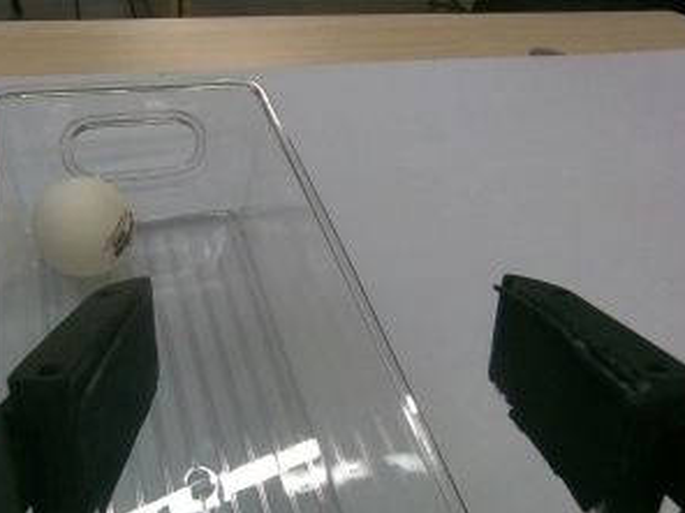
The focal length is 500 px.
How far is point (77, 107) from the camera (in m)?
0.182
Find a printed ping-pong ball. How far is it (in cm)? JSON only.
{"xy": [82, 227], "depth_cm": 18.7}
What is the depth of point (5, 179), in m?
0.199
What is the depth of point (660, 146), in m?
0.349
